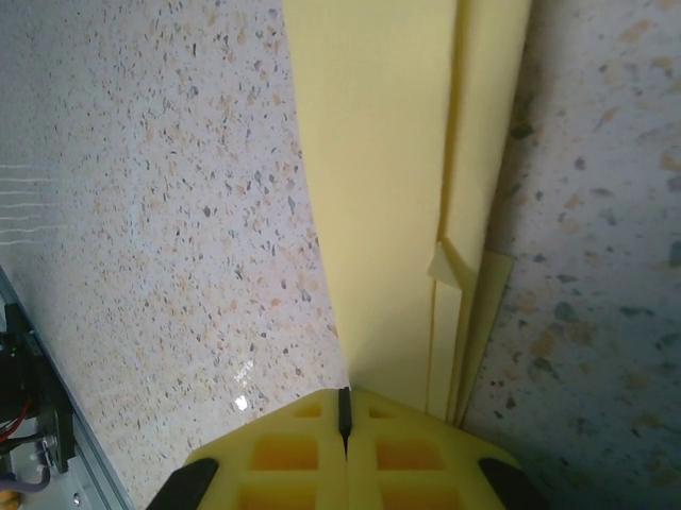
- Which one's further back, the spot at pixel (448, 420) or the spot at pixel (67, 156)?
- the spot at pixel (67, 156)
- Depth estimate for the paper at (372, 191), please. In inches, please.
- 3.1 inches
- Please tell me the depth of the spot at pixel (358, 132) as seen from the camera. In inches, please.
- 3.0 inches
